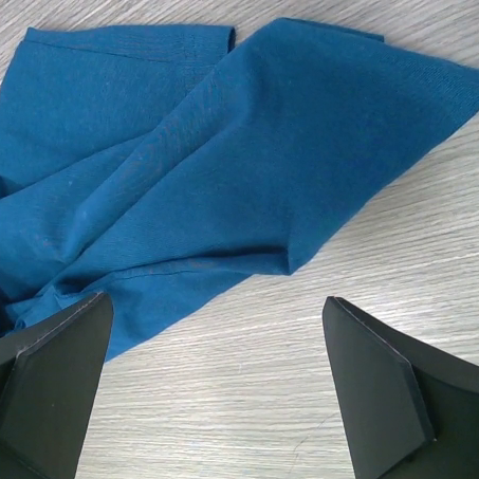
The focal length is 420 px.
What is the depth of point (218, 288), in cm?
23.9
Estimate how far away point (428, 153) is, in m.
0.181
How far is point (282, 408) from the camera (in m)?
0.256
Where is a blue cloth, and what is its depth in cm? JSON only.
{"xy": [155, 168], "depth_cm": 21.5}
